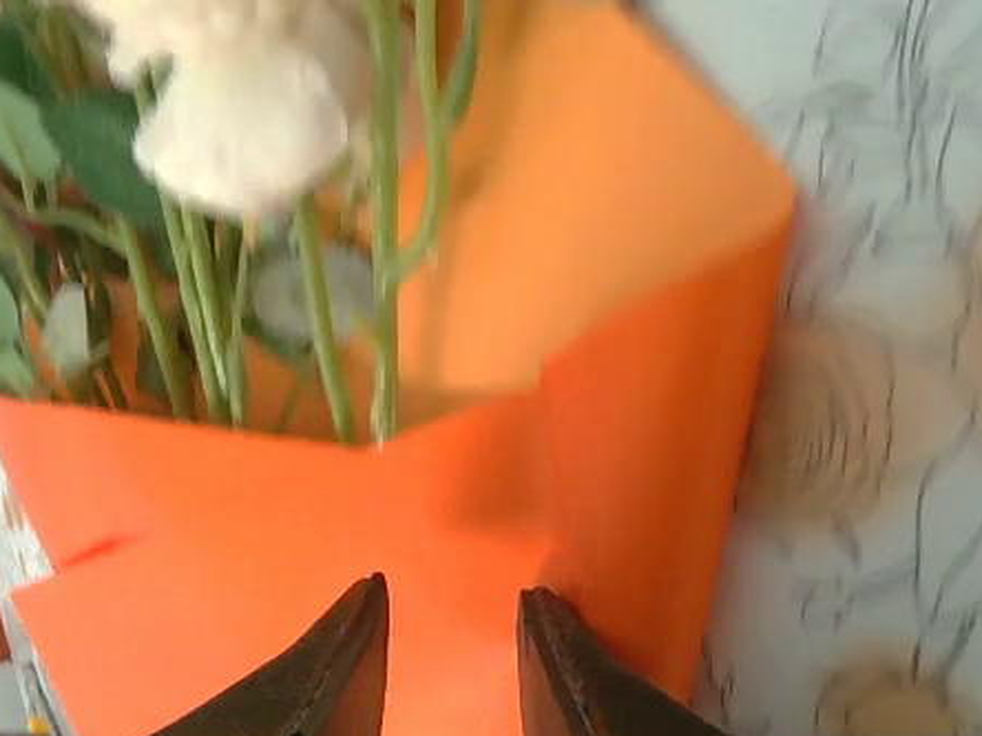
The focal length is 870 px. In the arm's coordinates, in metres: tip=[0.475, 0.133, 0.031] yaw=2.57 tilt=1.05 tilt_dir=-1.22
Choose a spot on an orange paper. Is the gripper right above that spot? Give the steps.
Orange paper: at (615, 250)
Spot straight below the gripper: (485, 592)
Offset right in the picture: about 0.025 m
Offset up in the picture: about 0.059 m
Picture right, in the arm's axes = (cos(yaw), sin(yaw)) = (cos(2.57), sin(2.57)) = (-0.841, 0.541)
Picture up, in the arm's axes = (-sin(yaw), cos(yaw)) = (-0.541, -0.841)
Move = offset right * picture right + offset up * picture up = 0.025 * (-0.841, 0.541) + 0.059 * (-0.541, -0.841) = (-0.053, -0.036) m
Goal = tip + move = (0.475, 0.133) + (-0.053, -0.036) = (0.422, 0.097) m
Length of the move = sqrt((-0.053)^2 + (-0.036)^2) = 0.064 m
Lined up (within 0.02 m)? 0.064 >= 0.02, so no
